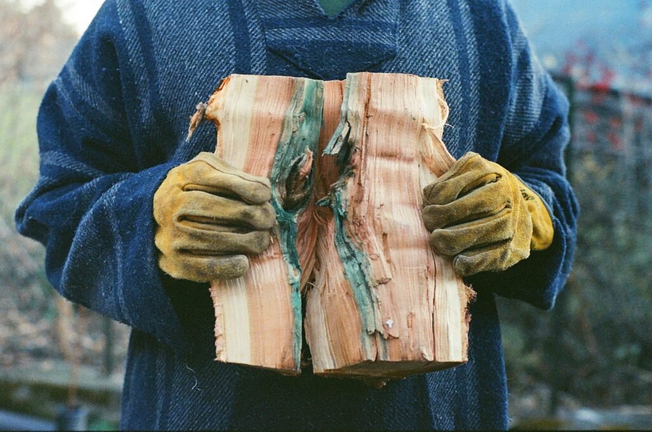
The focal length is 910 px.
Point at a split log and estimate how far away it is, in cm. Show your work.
Location: (383, 239)
Edges: (383, 375), (386, 75)
Apparent size = sqrt((386 - 383)**2 + (375 - 75)**2) = 300 px
Real size ~ 29.1 cm
Distance from the camera = focal length * real size / apparent size = 910 * 29.1 / 300 = 88.3 cm
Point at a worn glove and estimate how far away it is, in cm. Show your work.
Location: (484, 216)
Edges: (424, 190), (550, 243)
Apparent size = sqrt((550 - 424)**2 + (243 - 190)**2) = 137 px
Real size ~ 13.2 cm
Distance from the camera = focal length * real size / apparent size = 910 * 13.2 / 137 = 87.7 cm
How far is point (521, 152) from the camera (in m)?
1.127
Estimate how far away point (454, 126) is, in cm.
103.0
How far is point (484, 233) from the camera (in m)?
0.861
